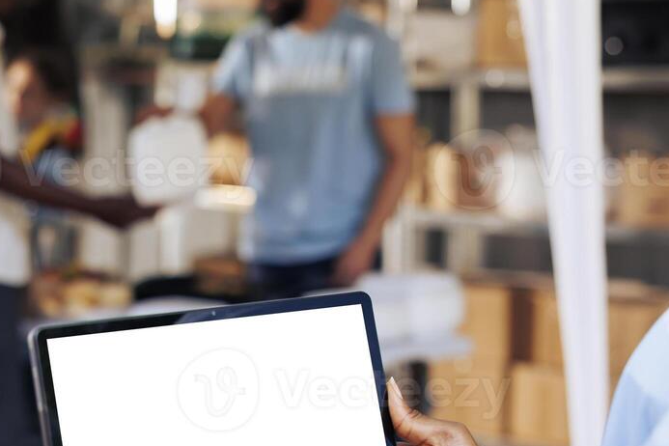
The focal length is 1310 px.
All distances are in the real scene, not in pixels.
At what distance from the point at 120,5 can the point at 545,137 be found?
502cm

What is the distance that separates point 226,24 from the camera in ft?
22.5

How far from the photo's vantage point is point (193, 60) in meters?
6.63

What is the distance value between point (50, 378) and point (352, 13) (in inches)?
120

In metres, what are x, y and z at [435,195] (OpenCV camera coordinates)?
(0.42, -0.11, 5.39)

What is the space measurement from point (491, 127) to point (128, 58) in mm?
1926

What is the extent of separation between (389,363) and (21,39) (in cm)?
334

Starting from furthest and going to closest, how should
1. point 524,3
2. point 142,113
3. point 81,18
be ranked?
point 81,18, point 142,113, point 524,3

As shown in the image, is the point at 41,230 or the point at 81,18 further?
the point at 81,18

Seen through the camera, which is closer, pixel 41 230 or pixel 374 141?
pixel 374 141

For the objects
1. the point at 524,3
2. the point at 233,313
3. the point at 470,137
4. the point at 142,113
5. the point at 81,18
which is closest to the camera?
the point at 233,313

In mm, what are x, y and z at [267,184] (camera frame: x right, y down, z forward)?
(-192, -110, 3760)

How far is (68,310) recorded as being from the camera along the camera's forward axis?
3.63 m

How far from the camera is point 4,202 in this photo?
3.10 meters

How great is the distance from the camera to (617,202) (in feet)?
16.6

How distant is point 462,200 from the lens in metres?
5.32

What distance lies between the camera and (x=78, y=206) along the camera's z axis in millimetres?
3154

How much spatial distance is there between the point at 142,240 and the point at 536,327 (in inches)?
87.6

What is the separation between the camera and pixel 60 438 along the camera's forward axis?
2.87 feet

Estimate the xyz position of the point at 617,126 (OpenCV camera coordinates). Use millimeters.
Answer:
(1341, -457, 6256)

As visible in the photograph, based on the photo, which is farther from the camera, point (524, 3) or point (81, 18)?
point (81, 18)

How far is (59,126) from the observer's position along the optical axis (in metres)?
3.58

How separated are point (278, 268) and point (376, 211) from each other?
12.6 inches
